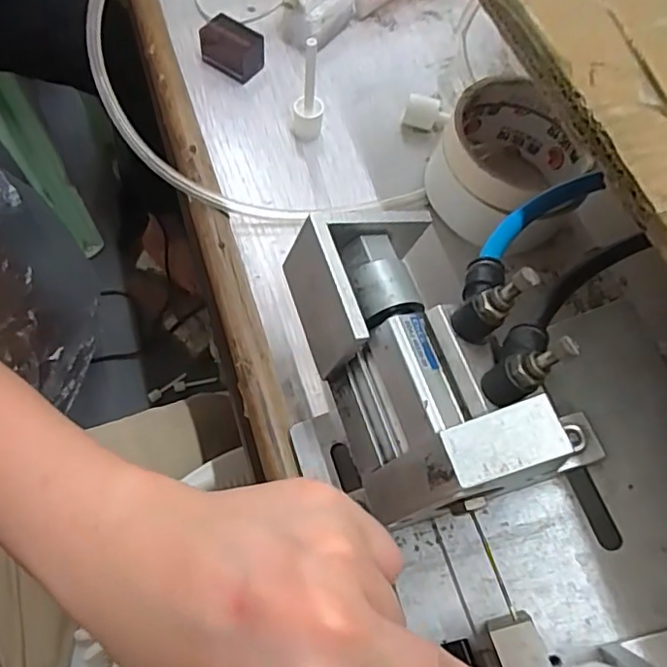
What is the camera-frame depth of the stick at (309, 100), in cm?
34.8
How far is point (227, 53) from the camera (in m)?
0.380
